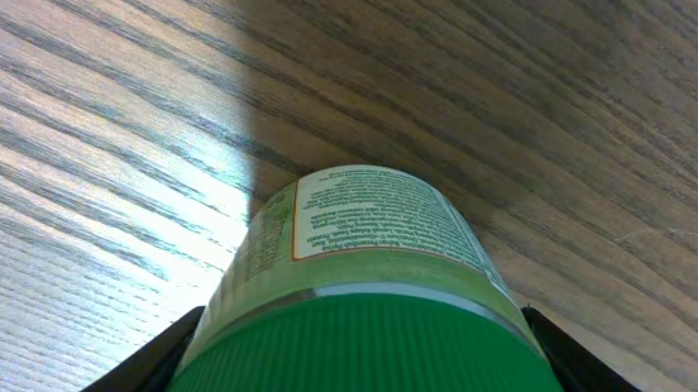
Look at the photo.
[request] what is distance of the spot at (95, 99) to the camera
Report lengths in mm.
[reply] 107 mm.
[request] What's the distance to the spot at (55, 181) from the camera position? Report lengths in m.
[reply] 0.115 m.
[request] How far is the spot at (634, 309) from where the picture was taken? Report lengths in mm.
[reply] 135 mm.
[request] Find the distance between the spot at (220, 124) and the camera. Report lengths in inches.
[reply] 4.3 in.
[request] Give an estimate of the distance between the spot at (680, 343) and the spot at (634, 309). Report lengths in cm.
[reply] 2.6 cm.
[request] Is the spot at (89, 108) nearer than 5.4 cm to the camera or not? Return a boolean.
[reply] False
